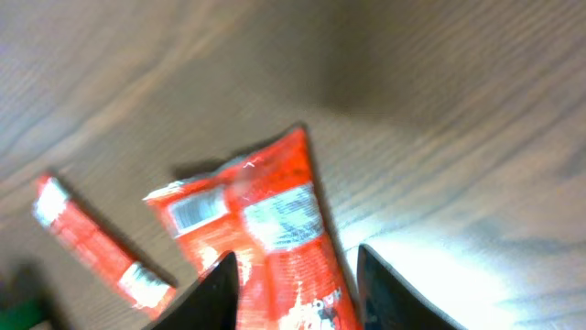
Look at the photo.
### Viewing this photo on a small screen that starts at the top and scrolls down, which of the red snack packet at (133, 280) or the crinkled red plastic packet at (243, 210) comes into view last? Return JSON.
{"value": "the red snack packet"}

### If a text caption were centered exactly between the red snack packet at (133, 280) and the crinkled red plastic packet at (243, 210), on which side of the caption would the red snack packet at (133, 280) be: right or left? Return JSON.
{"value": "left"}

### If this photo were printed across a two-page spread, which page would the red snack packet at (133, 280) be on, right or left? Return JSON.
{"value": "left"}

